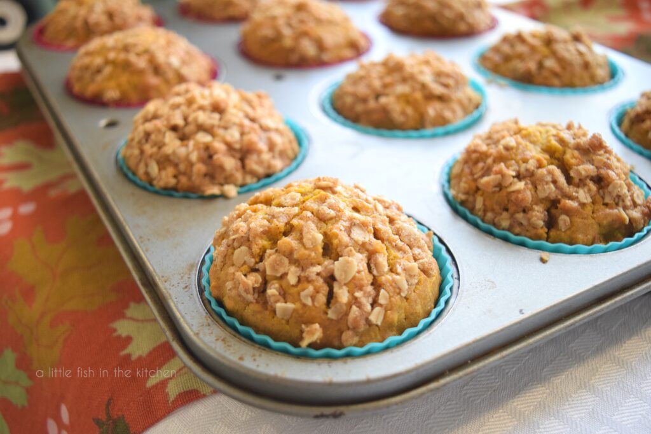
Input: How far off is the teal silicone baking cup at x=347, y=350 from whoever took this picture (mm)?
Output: 238 millimeters
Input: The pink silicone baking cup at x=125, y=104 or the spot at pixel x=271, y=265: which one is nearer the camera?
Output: the spot at pixel x=271, y=265
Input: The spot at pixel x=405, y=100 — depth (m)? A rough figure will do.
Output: 0.36 meters
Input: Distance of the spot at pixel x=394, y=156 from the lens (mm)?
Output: 333 millimeters
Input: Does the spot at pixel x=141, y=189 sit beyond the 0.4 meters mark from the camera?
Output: nope
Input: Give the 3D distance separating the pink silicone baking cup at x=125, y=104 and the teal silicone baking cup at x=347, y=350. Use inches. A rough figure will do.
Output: 8 inches
